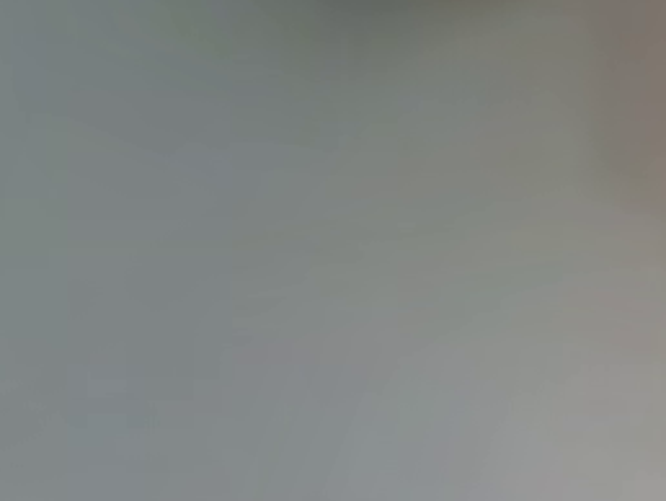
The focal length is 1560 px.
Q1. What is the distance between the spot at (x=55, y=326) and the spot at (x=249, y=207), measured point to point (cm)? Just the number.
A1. 4.2

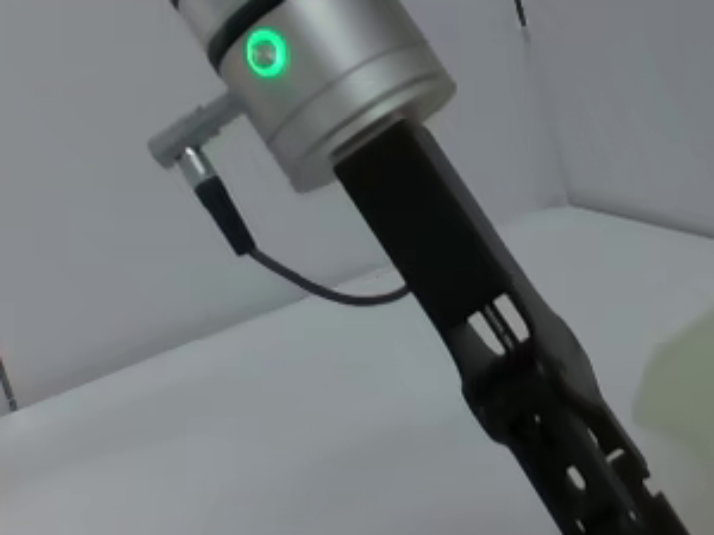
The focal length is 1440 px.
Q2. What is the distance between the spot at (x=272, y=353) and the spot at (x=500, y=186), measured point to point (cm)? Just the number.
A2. 22.6

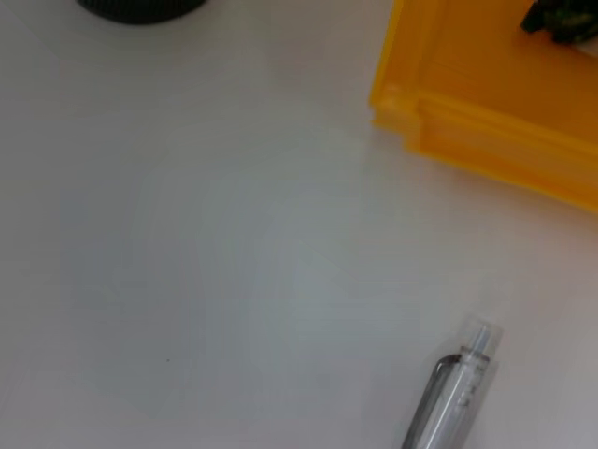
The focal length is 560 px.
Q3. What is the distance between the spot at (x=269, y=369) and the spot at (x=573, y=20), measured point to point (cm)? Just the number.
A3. 17.5

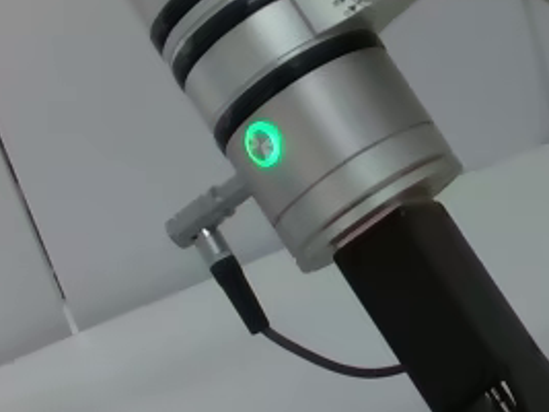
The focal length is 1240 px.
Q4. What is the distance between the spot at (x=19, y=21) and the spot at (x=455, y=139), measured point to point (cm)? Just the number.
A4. 33.6

